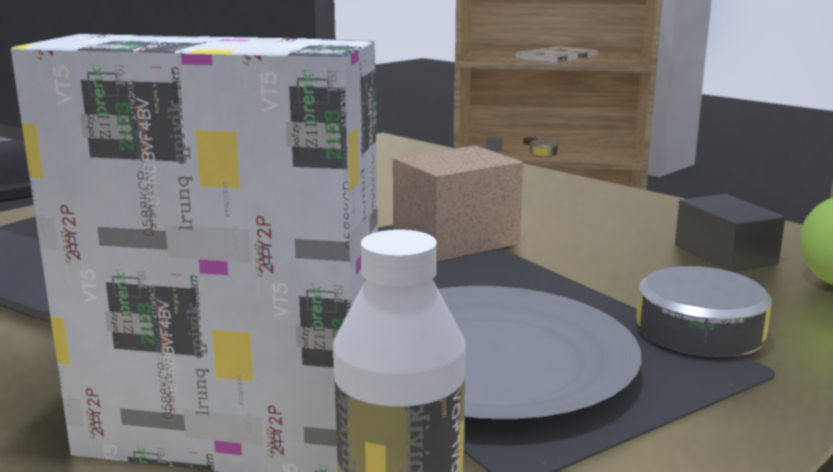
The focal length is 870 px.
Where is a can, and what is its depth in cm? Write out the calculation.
Pixel: (703, 312)
Edges: (638, 305), (768, 320)
Span in the image = sqrt((768 - 638)^2 + (320 - 305)^2) = 131 px
Actual span: about 8.2 cm
Distance = focal length * actual span / span in the image = 870 * 8.2 / 131 = 54.5 cm
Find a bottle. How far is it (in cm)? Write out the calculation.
Pixel: (399, 365)
Edges: (333, 351), (465, 351)
Span in the image = 465 - 333 = 132 px
Actual span: about 5.3 cm
Distance = focal length * actual span / span in the image = 870 * 5.3 / 132 = 34.9 cm
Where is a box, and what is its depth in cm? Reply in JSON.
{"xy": [200, 239], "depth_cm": 40.7}
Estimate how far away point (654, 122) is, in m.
3.39
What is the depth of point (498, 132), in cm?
279.1
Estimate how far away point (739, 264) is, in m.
0.71
